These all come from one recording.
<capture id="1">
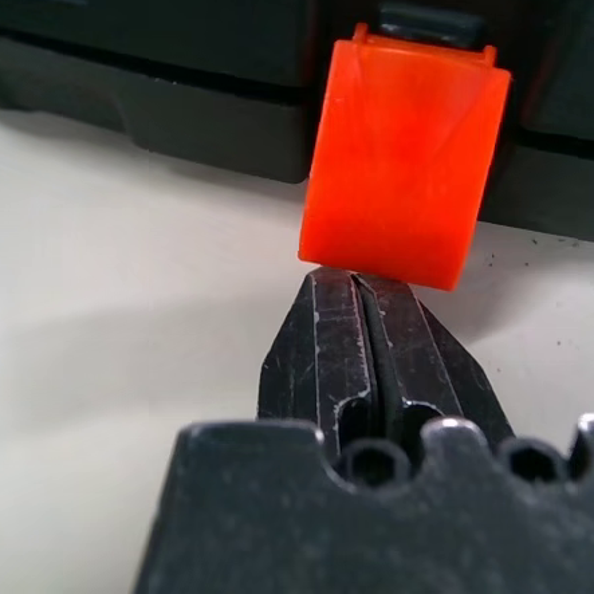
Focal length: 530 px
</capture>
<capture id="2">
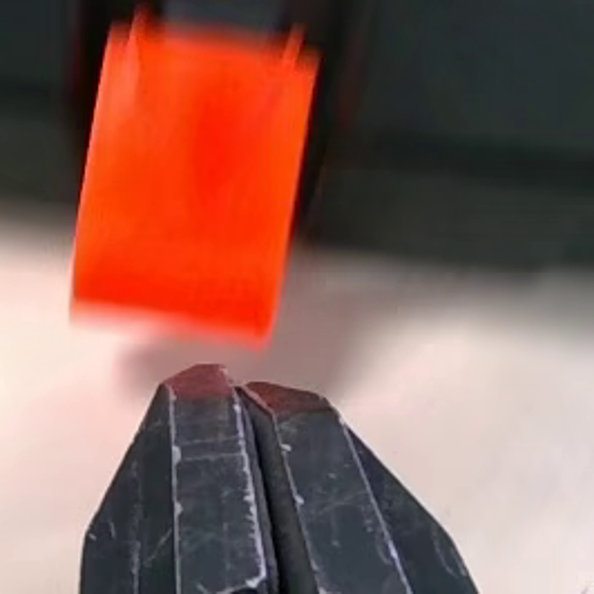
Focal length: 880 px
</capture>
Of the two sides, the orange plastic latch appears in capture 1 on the right.
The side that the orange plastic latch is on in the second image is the left.
